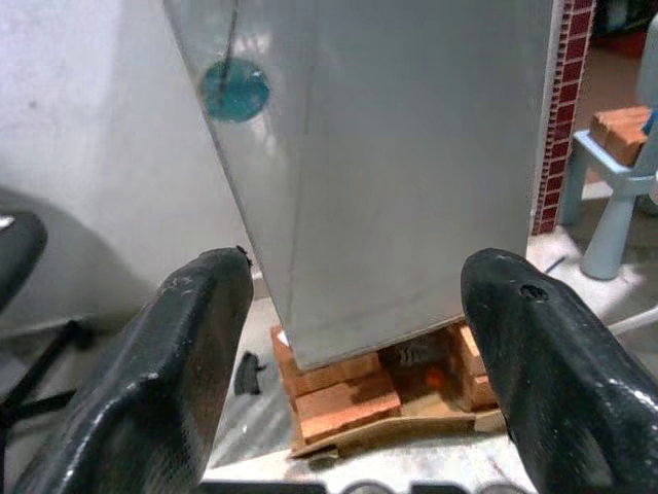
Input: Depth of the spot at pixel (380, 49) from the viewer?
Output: About 47.2 centimeters.
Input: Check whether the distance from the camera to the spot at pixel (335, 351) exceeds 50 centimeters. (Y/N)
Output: Y
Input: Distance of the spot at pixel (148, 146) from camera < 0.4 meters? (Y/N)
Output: N
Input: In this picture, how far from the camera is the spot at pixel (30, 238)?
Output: That's 84.7 centimeters.
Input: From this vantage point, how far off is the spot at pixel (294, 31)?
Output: That's 44.0 centimeters.
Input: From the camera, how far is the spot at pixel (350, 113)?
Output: The camera is 50.2 centimeters from the spot at pixel (350, 113).
